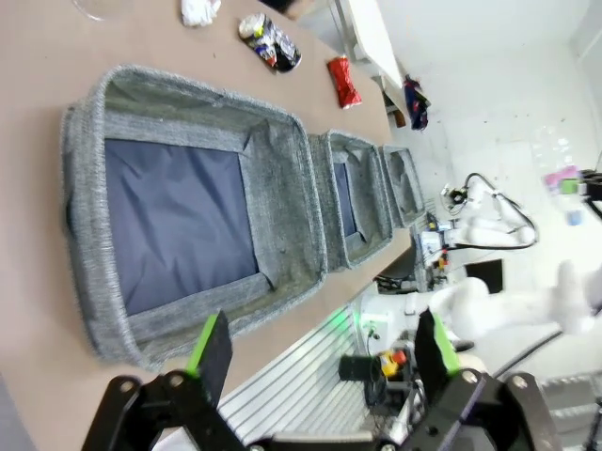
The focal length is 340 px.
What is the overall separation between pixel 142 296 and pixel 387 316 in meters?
0.844

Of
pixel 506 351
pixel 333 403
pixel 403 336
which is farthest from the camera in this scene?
pixel 506 351

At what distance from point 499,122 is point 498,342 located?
2.411 metres

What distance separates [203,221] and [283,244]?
0.410 ft

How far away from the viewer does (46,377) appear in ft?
0.636

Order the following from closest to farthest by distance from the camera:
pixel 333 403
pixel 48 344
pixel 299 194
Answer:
pixel 48 344 → pixel 299 194 → pixel 333 403

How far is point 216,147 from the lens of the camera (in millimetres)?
396

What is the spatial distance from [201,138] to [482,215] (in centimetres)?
209.3

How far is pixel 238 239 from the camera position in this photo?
0.412 meters

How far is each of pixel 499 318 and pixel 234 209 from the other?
0.757m

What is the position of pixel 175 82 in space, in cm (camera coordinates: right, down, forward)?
(-10.4, -11.9, 24.2)

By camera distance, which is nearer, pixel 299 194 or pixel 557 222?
pixel 299 194

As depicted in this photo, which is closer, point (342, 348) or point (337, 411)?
point (337, 411)

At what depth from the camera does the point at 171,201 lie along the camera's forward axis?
33.1 centimetres

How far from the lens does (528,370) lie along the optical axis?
3086mm

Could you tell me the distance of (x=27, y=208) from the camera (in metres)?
0.203

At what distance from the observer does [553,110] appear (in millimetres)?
2717

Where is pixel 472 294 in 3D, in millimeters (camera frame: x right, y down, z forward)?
(459, 175, 846)

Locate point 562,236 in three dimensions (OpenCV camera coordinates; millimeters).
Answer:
(2666, 59, 2811)

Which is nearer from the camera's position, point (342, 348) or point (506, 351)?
point (342, 348)

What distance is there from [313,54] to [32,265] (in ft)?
2.269

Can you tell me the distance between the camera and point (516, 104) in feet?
9.604

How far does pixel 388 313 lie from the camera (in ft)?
3.290
